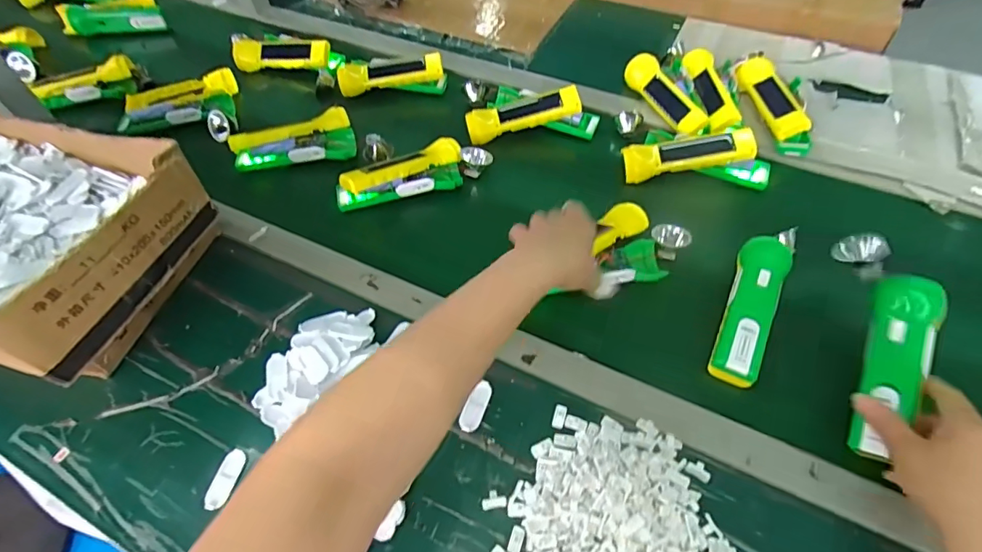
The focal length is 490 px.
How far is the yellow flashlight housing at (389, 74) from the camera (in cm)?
80.6
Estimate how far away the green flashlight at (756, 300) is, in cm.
50.4
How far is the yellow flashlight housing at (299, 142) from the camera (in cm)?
73.2
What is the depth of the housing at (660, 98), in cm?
72.1
